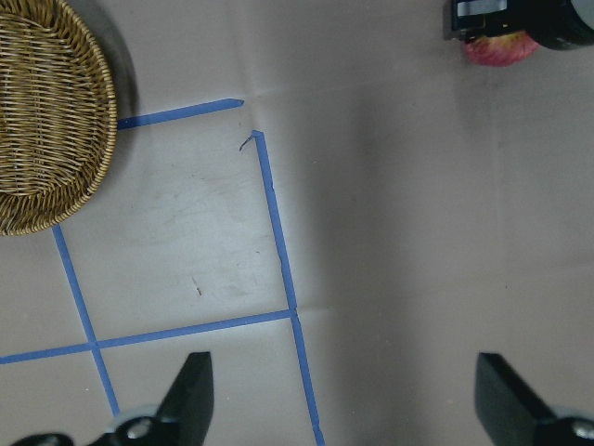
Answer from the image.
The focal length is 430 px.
the spot at pixel <116, 127> further from lens than the spot at pixel <466, 263>
Answer:
nope
